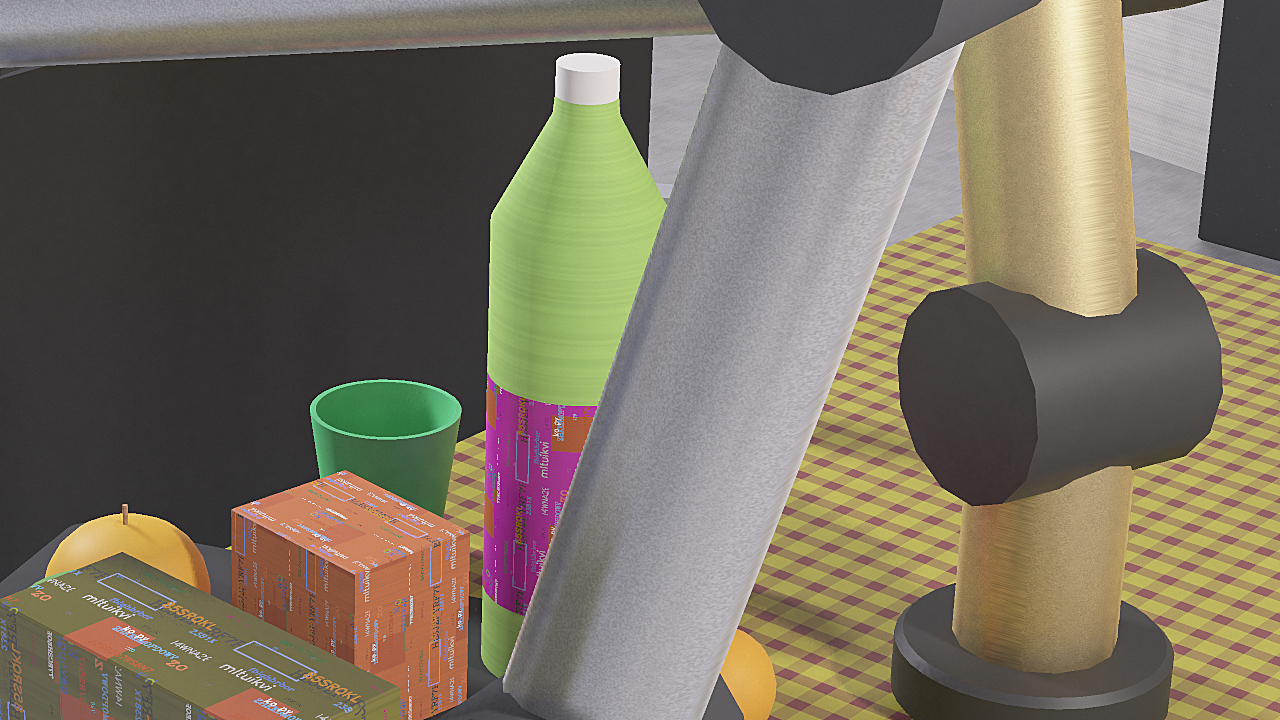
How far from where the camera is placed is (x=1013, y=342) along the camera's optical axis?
1.481 meters

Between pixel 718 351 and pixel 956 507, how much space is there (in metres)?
0.780

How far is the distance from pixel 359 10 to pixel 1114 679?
62.2 centimetres

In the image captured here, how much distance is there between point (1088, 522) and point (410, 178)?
2.830ft

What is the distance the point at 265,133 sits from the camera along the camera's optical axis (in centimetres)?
215.4

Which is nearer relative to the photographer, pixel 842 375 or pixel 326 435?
pixel 326 435

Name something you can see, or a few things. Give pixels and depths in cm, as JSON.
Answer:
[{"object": "box", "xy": [361, 583], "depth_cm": 150.8}]

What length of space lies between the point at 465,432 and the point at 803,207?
1.404 m

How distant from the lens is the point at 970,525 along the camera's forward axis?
5.129ft

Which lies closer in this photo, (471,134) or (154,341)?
(154,341)

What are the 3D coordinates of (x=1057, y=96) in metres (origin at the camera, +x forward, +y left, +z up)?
(1.483, -0.191, 0.120)

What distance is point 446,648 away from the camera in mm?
1563

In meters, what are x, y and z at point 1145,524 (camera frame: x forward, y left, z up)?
(1.809, -0.282, -0.092)

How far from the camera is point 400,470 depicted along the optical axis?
1677 millimetres

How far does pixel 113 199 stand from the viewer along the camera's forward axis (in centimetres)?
205.6

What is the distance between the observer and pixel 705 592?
111.2 centimetres

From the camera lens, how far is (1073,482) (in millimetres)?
1526

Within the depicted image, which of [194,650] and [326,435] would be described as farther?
[326,435]
